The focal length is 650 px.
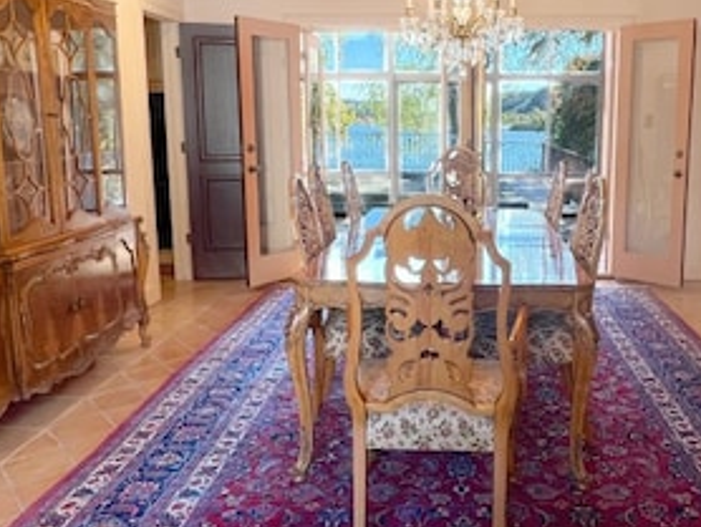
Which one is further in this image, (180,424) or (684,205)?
(684,205)

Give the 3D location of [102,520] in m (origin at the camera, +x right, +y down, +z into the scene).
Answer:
(-0.80, 0.86, 2.44)

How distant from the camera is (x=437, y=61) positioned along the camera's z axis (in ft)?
18.7

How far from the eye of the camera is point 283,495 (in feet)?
8.21

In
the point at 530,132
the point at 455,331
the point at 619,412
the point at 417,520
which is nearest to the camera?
the point at 455,331

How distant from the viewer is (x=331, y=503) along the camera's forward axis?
2419mm

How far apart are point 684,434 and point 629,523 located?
0.73 metres

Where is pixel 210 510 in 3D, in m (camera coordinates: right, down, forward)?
(-0.45, 0.85, 2.45)

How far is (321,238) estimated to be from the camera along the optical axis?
2.99 metres

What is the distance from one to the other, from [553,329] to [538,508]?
837mm

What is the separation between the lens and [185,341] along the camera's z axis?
4.22 meters

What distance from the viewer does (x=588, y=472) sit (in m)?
2.44

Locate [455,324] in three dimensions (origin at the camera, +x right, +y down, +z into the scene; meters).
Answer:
(0.33, 0.17, 1.91)

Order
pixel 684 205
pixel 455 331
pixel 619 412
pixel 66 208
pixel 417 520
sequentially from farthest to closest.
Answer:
pixel 684 205 > pixel 66 208 > pixel 619 412 > pixel 417 520 > pixel 455 331

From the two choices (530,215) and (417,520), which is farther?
(530,215)

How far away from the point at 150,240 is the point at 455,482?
317cm

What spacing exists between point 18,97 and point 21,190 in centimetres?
41

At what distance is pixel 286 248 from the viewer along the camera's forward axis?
5.61m

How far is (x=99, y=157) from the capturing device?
3.76 metres

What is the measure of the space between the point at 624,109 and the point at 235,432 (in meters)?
3.78

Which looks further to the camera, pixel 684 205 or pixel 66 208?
pixel 684 205

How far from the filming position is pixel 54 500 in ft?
8.51

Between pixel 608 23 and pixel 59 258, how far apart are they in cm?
417
